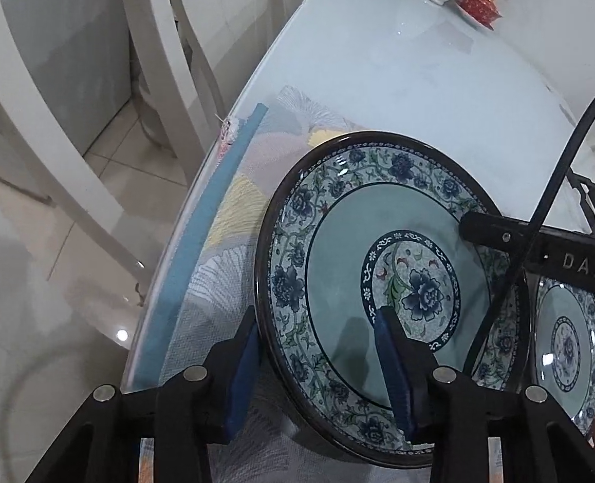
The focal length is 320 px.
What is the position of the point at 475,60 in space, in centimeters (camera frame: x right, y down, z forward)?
(28.1, -29.1, 38.6)

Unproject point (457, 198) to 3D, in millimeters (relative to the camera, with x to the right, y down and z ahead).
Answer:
(99, -27, 178)

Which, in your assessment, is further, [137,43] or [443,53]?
[443,53]

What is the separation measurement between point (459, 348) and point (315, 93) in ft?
0.633

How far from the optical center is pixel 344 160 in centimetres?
15.4

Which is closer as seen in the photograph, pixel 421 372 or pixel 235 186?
pixel 421 372

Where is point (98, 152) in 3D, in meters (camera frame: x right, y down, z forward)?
(-0.683, -0.294, 0.889)

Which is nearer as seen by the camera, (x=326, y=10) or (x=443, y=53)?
(x=326, y=10)

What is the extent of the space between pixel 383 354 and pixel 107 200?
0.216 m

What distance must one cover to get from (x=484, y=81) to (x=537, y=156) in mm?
135

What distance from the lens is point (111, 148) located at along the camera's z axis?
35.86 inches

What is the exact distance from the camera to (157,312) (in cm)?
11.3

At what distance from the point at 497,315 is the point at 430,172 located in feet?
0.308

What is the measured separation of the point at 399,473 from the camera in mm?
116

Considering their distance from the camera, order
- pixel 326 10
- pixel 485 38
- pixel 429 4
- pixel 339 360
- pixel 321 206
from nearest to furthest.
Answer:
pixel 339 360 < pixel 321 206 < pixel 326 10 < pixel 429 4 < pixel 485 38

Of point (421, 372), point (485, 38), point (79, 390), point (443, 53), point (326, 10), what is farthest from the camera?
point (485, 38)

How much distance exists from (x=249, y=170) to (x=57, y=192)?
0.143m

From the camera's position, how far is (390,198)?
0.165 meters

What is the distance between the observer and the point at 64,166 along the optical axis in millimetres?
160

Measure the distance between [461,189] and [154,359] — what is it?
7.48 inches

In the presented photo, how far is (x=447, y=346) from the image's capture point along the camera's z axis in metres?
0.145

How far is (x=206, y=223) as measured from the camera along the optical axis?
0.443 feet

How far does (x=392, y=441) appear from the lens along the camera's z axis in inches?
4.31
